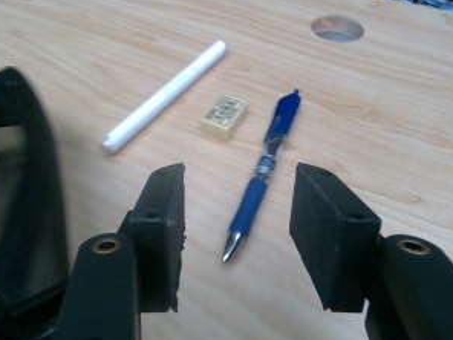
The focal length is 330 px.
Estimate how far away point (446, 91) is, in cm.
26.2
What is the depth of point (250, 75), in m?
0.280
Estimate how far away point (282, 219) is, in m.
0.197
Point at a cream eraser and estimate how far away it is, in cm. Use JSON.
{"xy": [221, 121], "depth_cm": 23.0}
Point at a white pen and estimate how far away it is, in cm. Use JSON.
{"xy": [150, 107], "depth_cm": 24.3}
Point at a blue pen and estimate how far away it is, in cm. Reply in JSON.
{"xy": [288, 103], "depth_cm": 24.3}
